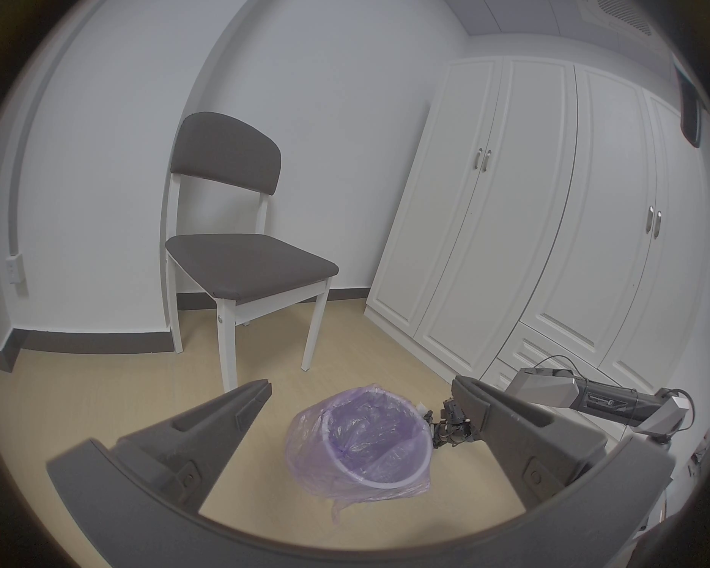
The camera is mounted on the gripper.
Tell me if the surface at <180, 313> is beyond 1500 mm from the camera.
no
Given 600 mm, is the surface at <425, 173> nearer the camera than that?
no
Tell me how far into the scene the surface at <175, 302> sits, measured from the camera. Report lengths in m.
It's about 0.495 m away.
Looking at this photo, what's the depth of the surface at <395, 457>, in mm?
The camera is 273 mm from the surface at <395, 457>.
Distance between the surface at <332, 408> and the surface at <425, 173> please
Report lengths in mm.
1106 mm
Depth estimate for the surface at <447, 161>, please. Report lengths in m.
0.835 m or so.
